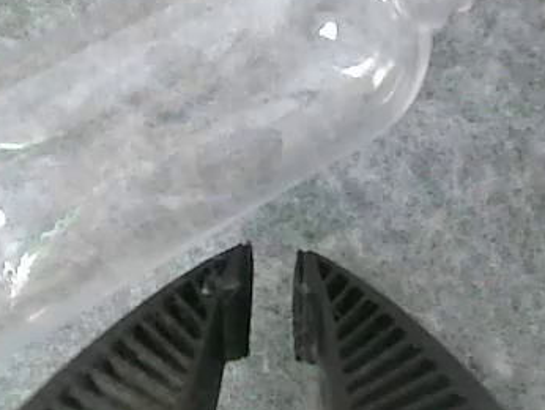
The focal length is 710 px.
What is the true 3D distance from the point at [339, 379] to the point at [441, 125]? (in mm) 62 millimeters
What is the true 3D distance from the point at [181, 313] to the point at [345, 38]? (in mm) 62 millimeters
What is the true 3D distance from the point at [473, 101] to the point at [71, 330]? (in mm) 91 millimeters
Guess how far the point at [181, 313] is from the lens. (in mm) 115 millimeters
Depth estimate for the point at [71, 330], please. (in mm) 142 millimeters
